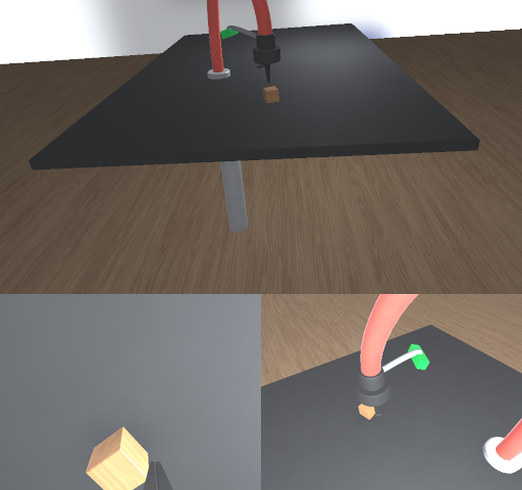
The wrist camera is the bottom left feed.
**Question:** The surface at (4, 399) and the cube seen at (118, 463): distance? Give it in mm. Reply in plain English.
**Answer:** Taking depth into account, the surface at (4, 399) and the cube seen at (118, 463) are 127 millimeters apart.

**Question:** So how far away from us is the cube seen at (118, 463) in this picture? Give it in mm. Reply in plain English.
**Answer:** From where the picture was taken, the cube seen at (118, 463) is about 182 millimeters away.

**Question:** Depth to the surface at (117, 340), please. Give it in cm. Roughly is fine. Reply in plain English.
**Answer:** The surface at (117, 340) has a depth from the camera of 19 centimeters.

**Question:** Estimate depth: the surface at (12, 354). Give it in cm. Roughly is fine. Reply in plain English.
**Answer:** The camera sees the surface at (12, 354) at a depth of 20 centimeters.

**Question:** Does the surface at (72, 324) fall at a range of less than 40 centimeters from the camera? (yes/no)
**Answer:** Yes.

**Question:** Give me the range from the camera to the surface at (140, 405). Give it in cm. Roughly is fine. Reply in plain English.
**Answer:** The surface at (140, 405) lies at roughly 21 centimeters from the camera.

